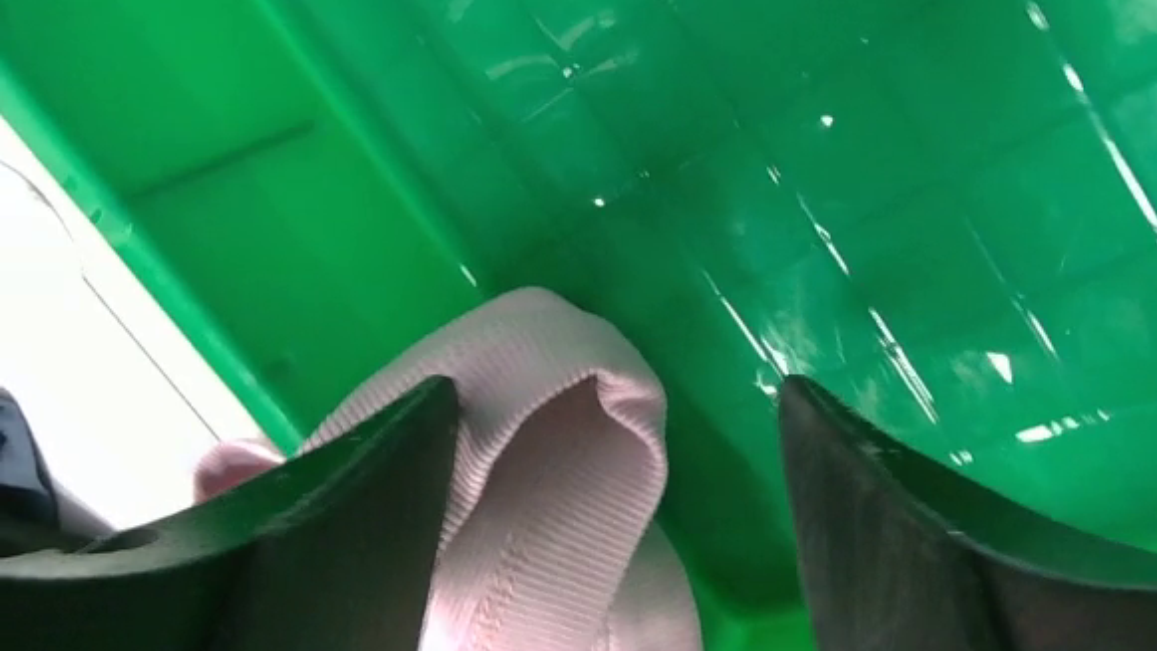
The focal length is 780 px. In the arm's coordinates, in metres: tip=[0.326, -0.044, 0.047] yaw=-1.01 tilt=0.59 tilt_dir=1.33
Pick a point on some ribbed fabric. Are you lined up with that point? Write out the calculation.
Ribbed fabric: at (560, 638)
Where the gripper would land: (636, 369)
Gap right in the picture ~ -0.004 m
Gap up in the picture ~ -0.049 m
Picture right, in the arm's axes = (cos(yaw), sin(yaw)) = (cos(-1.01), sin(-1.01)) = (0.532, -0.847)
Picture up, in the arm's axes = (-sin(yaw), cos(yaw)) = (0.847, 0.532)
Move = gap right * picture right + gap up * picture up = -0.004 * (0.532, -0.847) + (-0.049) * (0.847, 0.532) = (-0.044, -0.023) m
New position = tip + move = (0.326, -0.044) + (-0.044, -0.023) = (0.282, -0.067) m
Length of the move = sqrt((-0.044)**2 + (-0.023)**2) = 0.050 m
Lined up (within 0.02 m)? 0.050 >= 0.02, so no
